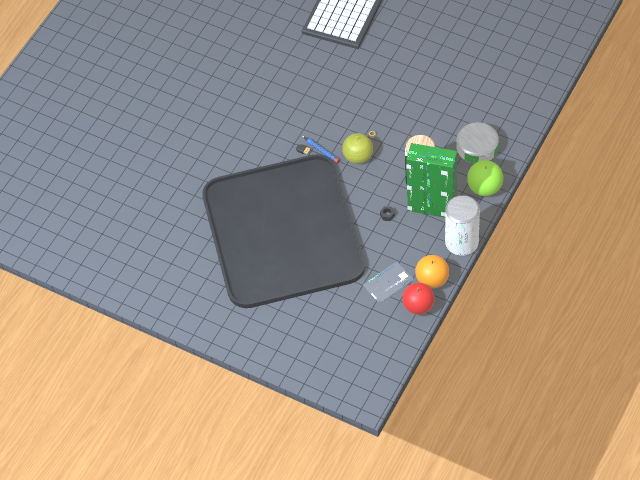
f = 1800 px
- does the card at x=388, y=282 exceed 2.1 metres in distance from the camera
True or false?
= True.
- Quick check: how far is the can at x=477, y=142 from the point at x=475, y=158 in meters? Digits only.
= 0.03
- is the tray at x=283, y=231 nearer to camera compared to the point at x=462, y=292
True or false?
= True.
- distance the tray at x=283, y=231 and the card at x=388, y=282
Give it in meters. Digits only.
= 0.24
